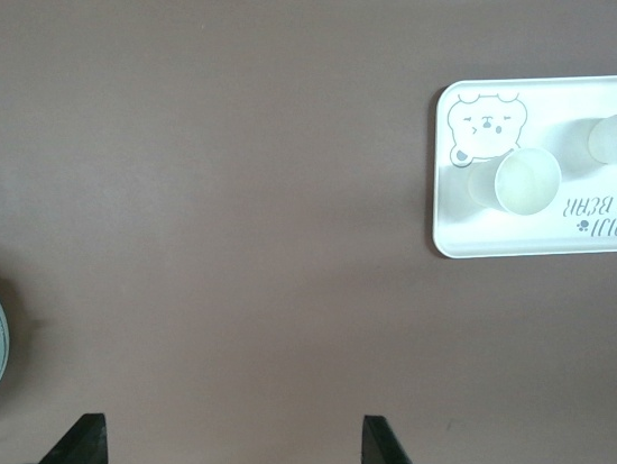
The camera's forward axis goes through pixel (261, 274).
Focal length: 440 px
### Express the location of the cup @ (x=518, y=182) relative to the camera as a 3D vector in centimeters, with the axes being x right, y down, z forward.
(30.1, -10.8, 50.5)

